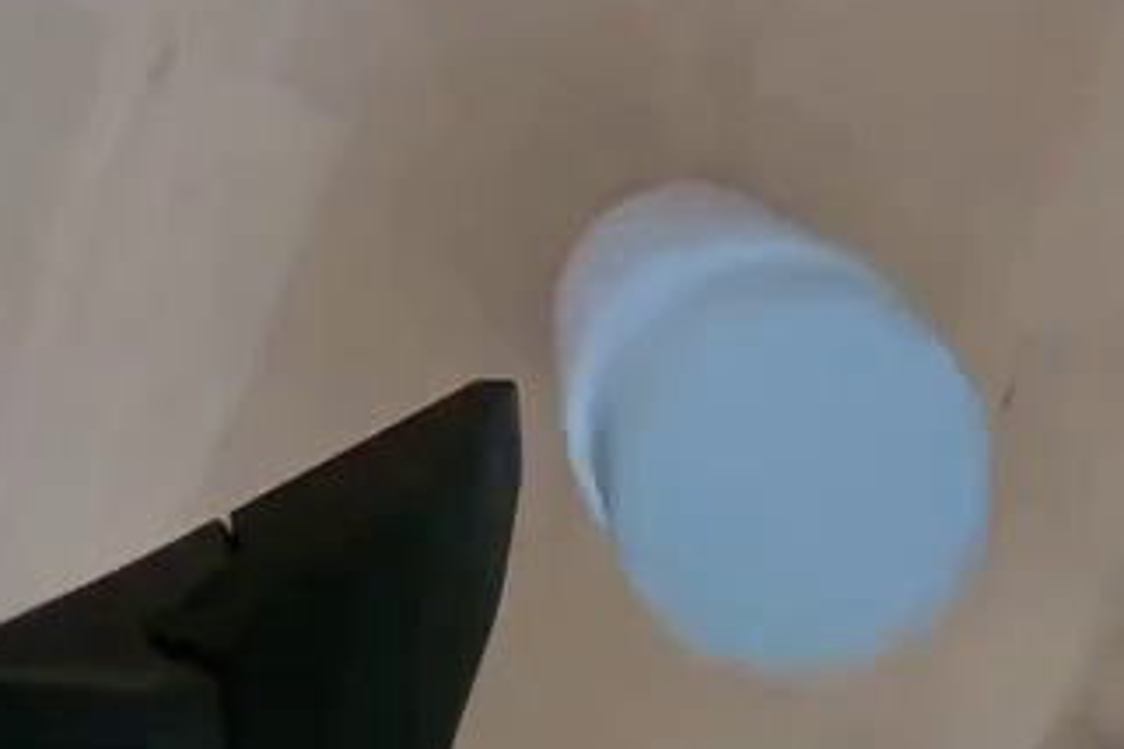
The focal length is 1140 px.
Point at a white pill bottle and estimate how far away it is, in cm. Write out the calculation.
Pixel: (772, 449)
Opposite edges: (596, 522), (929, 322)
Span in pixels = sqrt((929 - 596)**2 + (522 - 322)**2) = 388 px
Physical span ~ 3.6 cm
Distance = focal length * physical span / span in pixels = 1140 * 3.6 / 388 = 10.6 cm
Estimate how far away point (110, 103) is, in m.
0.155
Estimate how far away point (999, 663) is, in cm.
19.3
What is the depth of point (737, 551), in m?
0.103
